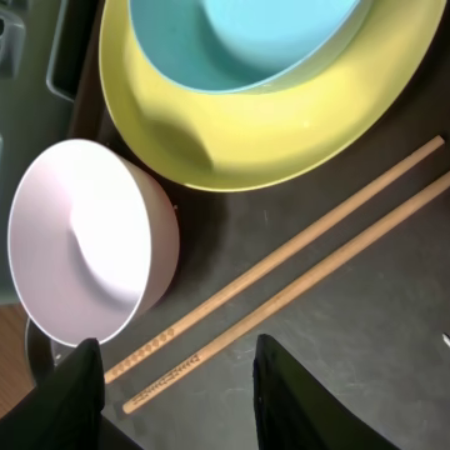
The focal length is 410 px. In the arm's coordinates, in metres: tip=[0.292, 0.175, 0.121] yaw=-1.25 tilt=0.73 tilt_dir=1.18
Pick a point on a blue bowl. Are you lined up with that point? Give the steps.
Blue bowl: pixel (225, 45)
Spot straight below the gripper: (316, 298)
Error right in the image ≈ -0.046 m
Error up in the image ≈ 0.138 m
Image right, in the arm's axes = (cos(yaw), sin(yaw)) = (cos(-1.25), sin(-1.25)) = (0.315, -0.949)
Image up, in the arm's axes = (-sin(yaw), cos(yaw)) = (0.949, 0.315)
Move = error right * image right + error up * image up = -0.046 * (0.315, -0.949) + 0.138 * (0.949, 0.315) = (0.116, 0.087) m
Target = tip + move = (0.292, 0.175) + (0.116, 0.087) = (0.408, 0.262) m
Length of the move = sqrt(0.116^2 + 0.087^2) = 0.145 m
Lined up (within 0.02 m)? 0.145 >= 0.02, so no
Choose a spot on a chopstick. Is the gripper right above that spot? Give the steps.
Chopstick: pixel (375, 231)
Spot straight below the gripper: (316, 298)
Error right in the image ≈ 0.028 m
Error up in the image ≈ 0.034 m
Image right, in the arm's axes = (cos(yaw), sin(yaw)) = (cos(-1.25), sin(-1.25)) = (0.315, -0.949)
Image up, in the arm's axes = (-sin(yaw), cos(yaw)) = (0.949, 0.315)
Move = error right * image right + error up * image up = 0.028 * (0.315, -0.949) + 0.034 * (0.949, 0.315) = (0.041, -0.016) m
Target = tip + move = (0.292, 0.175) + (0.041, -0.016) = (0.333, 0.159) m
Length of the move = sqrt(0.041^2 + (-0.016)^2) = 0.044 m
Lined up (within 0.02 m)? 0.044 >= 0.02, so no
